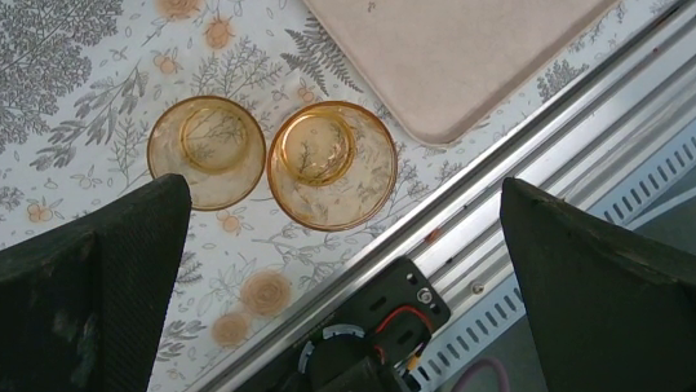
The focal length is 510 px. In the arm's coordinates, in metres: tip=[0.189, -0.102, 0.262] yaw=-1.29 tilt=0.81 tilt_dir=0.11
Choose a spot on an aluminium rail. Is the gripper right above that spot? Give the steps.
Aluminium rail: pixel (603, 134)
Spot straight below the gripper: (295, 128)
Error right in the image ≈ 0.282 m
Error up in the image ≈ -0.016 m
Image right, in the arm's axes = (cos(yaw), sin(yaw)) = (cos(-1.29), sin(-1.29)) = (0.277, -0.961)
Image up, in the arm's axes = (-sin(yaw), cos(yaw)) = (0.961, 0.277)
Move = error right × image right + error up × image up = 0.282 × (0.277, -0.961) + (-0.016) × (0.961, 0.277) = (0.063, -0.275) m
Goal = tip + move = (0.189, -0.102) + (0.063, -0.275) = (0.252, -0.377) m
Length of the move = √(0.063² + (-0.275)²) = 0.282 m
Lined up (within 0.02 m)? 0.282 ≥ 0.02, so no
